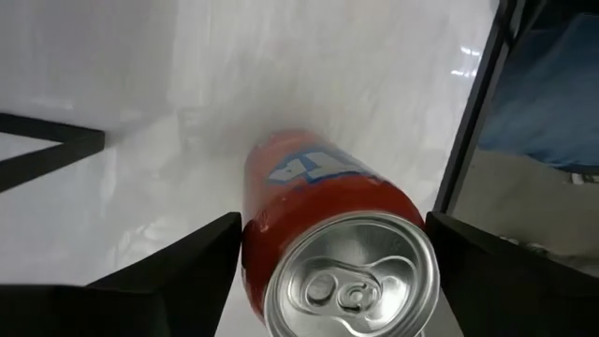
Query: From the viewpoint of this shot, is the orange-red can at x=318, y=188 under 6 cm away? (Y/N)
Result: N.
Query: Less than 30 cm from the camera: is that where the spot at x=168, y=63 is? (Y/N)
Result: Y.
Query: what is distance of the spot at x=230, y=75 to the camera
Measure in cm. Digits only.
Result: 18.4
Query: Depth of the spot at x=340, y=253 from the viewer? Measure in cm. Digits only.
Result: 8.7
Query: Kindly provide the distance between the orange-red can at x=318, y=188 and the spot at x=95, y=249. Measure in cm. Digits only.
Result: 18.5
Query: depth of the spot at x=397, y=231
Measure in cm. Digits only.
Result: 8.7
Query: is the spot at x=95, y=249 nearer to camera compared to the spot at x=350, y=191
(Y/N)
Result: N.
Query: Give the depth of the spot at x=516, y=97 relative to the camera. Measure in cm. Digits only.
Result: 35.0
